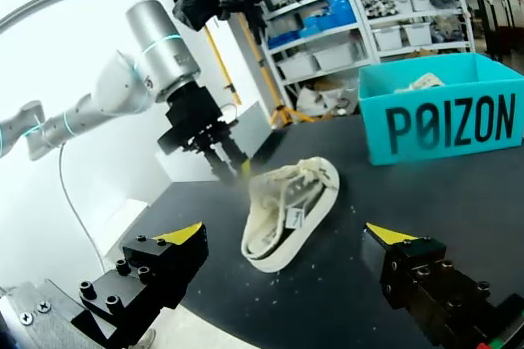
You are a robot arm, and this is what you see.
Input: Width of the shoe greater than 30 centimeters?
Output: no
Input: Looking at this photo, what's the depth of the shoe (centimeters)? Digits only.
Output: 33.6
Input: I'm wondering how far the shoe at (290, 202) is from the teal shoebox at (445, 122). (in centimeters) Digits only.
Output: 32.8
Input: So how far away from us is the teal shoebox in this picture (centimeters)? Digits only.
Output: 31.8
